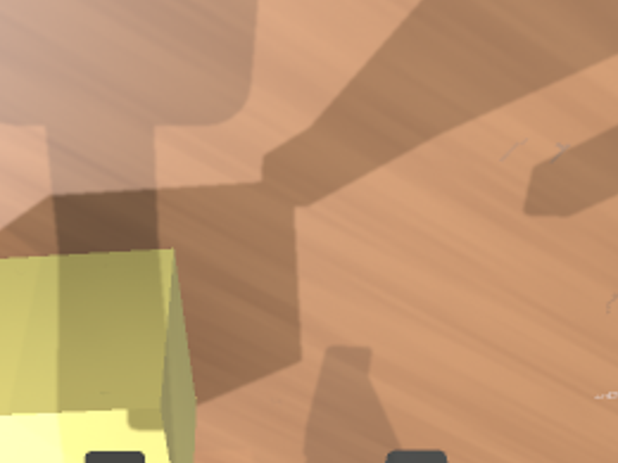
dist the block seen at (53, 397) to the spot at pixel (165, 343) (mm)? Just the number.
=> 18
So how far is the spot at pixel (257, 459) from the spot at pixel (70, 404) (mm)? Just the number.
=> 67
So how far away from us is the block seen at (53, 397) in this picture (mm)? Just the number.
=> 148
Along the viewing direction, how far away is the spot at pixel (70, 404) (mm)? Just the number.
=> 146
Which one's nearer, the spot at pixel (540, 302) or the spot at pixel (165, 343)?
=> spot at pixel (165, 343)
For the spot at pixel (257, 459) and the spot at pixel (493, 103), whose distance to the camera is larger?
=> spot at pixel (257, 459)
Give the depth of the spot at pixel (207, 98) relative to the camera. I need it in mm. Just the number.
=> 159
